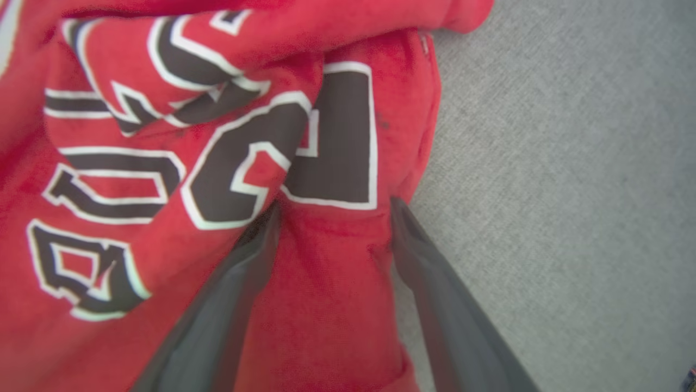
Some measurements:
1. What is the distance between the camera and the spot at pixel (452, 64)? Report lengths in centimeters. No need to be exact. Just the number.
11
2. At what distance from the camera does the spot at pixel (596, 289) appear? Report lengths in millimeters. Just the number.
110
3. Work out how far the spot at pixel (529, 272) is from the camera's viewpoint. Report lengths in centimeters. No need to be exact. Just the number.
11
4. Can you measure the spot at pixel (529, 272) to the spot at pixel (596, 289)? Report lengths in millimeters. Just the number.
36
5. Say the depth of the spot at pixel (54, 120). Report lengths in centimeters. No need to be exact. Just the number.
8
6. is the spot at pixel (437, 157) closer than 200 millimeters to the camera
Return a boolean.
True
